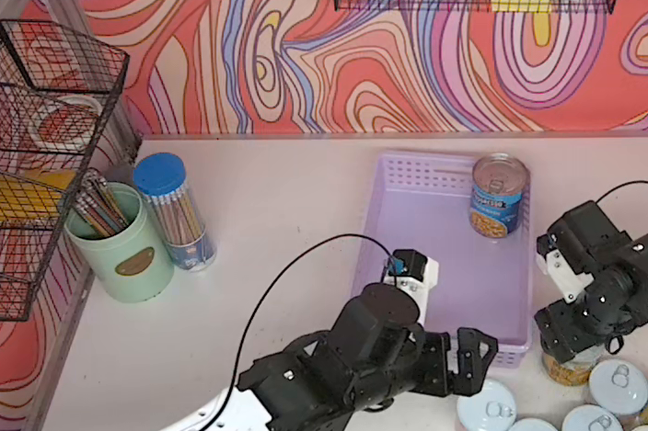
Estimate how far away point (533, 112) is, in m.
1.242
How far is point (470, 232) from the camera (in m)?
1.095
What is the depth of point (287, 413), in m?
0.550
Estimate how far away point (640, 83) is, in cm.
119.0
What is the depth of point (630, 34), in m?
1.119
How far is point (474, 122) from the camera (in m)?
1.251
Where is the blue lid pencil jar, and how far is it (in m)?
(161, 178), 0.911 m
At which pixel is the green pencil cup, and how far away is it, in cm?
(108, 224), 93.4 cm
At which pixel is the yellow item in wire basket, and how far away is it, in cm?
(3, 198), 72.8 cm
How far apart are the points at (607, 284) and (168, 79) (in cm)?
85.4
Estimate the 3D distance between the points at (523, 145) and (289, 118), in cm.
43.3
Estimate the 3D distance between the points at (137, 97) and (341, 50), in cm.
38.0
